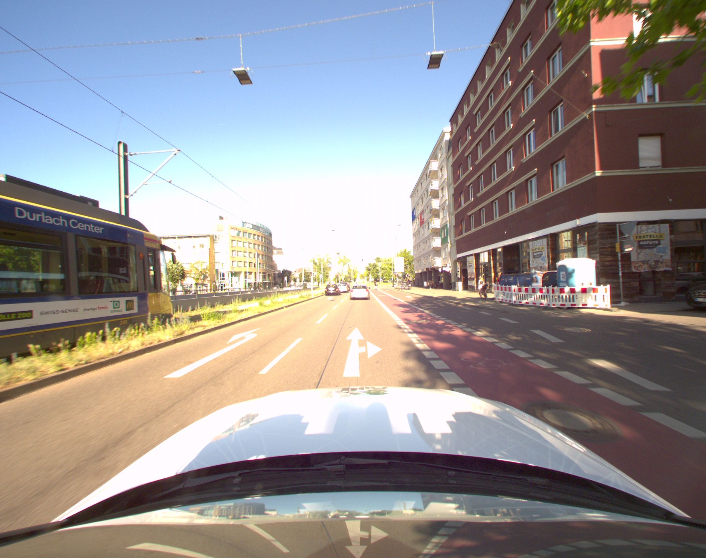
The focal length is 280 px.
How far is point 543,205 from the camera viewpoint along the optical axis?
1729 cm

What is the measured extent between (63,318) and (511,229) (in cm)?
2389

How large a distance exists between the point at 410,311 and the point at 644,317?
876 cm

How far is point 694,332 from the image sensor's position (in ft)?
22.9

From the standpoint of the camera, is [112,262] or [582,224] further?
[582,224]

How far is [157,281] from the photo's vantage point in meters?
9.02

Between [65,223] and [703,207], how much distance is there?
23658mm

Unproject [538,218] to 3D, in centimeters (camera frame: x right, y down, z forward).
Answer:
(1194, -381, 1781)

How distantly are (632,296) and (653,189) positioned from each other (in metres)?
5.11

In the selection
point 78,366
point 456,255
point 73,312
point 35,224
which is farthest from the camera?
point 456,255

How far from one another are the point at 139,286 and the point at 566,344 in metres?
11.0

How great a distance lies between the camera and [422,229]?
5368 cm

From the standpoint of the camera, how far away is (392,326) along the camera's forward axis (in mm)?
9588

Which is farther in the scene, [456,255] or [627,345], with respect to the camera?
[456,255]

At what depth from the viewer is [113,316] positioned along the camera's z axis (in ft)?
22.6

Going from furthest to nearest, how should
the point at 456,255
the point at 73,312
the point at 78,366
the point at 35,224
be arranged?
1. the point at 456,255
2. the point at 73,312
3. the point at 35,224
4. the point at 78,366

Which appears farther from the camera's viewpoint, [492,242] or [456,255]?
[456,255]

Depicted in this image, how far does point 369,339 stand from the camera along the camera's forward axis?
742cm

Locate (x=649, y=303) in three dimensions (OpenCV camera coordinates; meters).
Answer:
(14.01, 1.13, 12.94)

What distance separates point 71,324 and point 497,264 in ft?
86.2

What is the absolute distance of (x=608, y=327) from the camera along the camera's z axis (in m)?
8.02

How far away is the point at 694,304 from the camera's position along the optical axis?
10404 millimetres

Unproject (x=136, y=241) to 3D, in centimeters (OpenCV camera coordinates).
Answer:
(-587, -102, 787)
